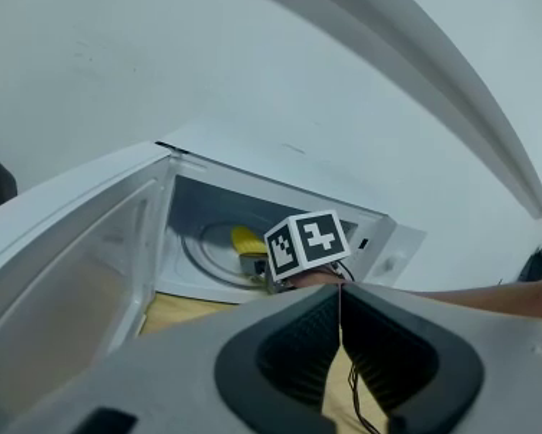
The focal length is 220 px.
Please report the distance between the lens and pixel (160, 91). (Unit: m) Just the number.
0.508

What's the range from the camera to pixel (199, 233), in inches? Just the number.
18.6

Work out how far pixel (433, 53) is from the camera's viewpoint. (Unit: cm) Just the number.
44.0

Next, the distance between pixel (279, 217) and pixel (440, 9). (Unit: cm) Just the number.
74.1

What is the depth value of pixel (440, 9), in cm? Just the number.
28.7

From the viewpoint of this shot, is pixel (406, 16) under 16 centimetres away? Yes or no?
No

